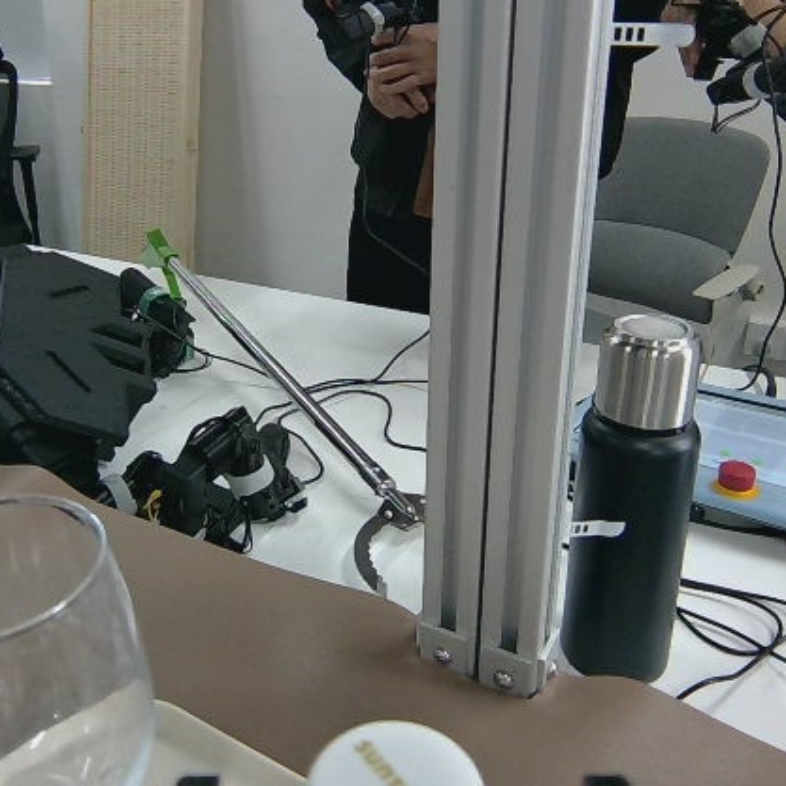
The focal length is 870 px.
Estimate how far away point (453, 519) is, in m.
0.425
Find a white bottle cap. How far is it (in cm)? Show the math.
Pixel: (387, 753)
Opposite edges: (321, 753), (466, 753)
Size in pixels = 466 - 321 = 145 px
Real size ≈ 2.6 cm
Depth = focal length × real size / size in pixels = 870 × 2.6 / 145 = 15.6 cm
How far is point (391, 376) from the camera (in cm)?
104.7
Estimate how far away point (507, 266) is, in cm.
36.2
